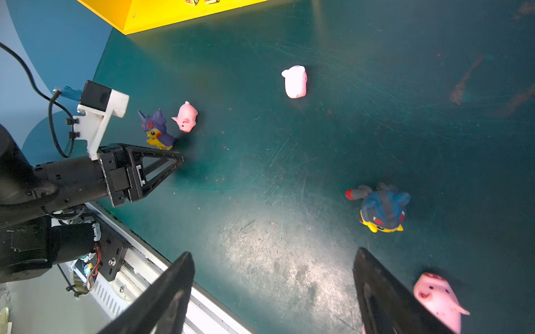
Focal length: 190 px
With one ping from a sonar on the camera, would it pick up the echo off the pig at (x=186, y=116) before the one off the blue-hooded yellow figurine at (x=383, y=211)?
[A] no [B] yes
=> [A] no
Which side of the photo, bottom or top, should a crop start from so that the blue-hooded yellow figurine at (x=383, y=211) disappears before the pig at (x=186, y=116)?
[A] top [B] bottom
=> [B] bottom
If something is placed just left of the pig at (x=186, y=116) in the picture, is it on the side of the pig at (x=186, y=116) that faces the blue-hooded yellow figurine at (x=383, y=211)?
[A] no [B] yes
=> [A] no
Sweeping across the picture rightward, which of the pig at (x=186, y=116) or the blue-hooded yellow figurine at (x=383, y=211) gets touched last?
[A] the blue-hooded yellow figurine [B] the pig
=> [A] the blue-hooded yellow figurine
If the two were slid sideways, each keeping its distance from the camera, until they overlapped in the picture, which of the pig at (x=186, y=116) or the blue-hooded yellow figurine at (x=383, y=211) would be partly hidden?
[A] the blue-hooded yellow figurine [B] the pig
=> [B] the pig
